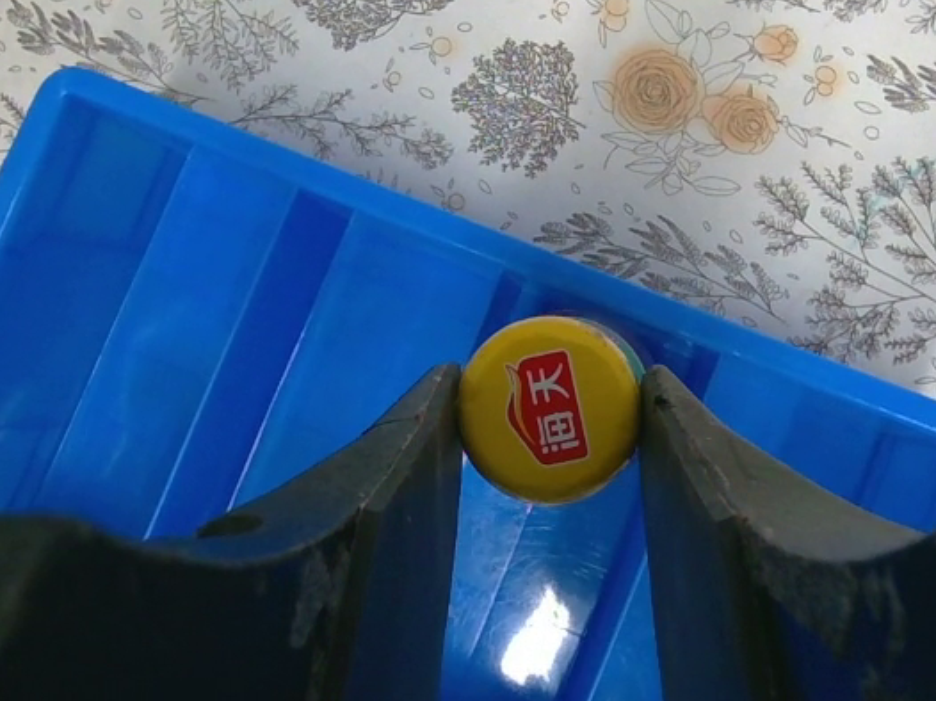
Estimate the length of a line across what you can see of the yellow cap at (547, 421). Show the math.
True size: about 3.2 cm
Edge pixels: (542, 502), (555, 318)
Size in pixels = sqrt((555 - 542)^2 + (502 - 318)^2) = 184 px
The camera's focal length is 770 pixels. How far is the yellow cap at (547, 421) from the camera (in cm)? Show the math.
Depth = focal length * true size / size in pixels = 770 * 3.2 / 184 = 13.4 cm
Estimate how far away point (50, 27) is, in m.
0.361
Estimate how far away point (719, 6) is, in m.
0.343
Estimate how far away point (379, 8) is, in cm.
35.2
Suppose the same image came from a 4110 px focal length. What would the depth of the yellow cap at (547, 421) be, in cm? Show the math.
Depth = focal length * true size / size in pixels = 4110 * 3.2 / 184 = 71.5 cm
